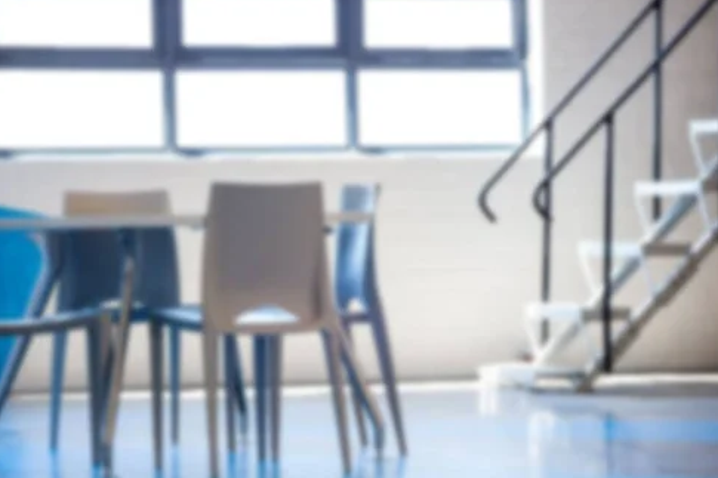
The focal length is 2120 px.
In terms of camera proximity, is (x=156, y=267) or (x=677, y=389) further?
(x=677, y=389)

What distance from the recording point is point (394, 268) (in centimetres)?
1079

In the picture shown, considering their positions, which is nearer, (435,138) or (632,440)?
(632,440)

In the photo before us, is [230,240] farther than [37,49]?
No

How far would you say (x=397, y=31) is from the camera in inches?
439

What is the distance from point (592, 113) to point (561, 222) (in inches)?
23.2

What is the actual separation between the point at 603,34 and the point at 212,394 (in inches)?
212

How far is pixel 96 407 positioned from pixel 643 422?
230 cm

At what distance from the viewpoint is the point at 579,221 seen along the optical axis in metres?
11.0

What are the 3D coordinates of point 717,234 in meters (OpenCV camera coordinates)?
(1.62, -0.02, 9.59)

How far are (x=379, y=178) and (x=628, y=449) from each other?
13.5 feet

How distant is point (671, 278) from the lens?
9.73 meters

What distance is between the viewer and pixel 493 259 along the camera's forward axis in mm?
10869

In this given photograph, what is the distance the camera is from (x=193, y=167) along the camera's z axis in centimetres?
1056

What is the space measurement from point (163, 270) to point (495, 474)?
1.85 m

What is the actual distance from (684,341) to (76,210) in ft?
14.5

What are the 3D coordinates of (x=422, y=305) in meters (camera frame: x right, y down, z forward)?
(0.32, 0.34, 10.79)

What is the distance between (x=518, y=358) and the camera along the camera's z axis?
35.7 ft

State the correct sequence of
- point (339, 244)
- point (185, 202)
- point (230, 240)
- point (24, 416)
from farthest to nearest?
1. point (185, 202)
2. point (24, 416)
3. point (339, 244)
4. point (230, 240)

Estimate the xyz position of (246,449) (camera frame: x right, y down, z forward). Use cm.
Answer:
(-38, 71, 717)

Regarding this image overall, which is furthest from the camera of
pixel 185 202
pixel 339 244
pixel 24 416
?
pixel 185 202

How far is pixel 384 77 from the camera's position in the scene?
11085mm

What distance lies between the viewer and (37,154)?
10.7 meters
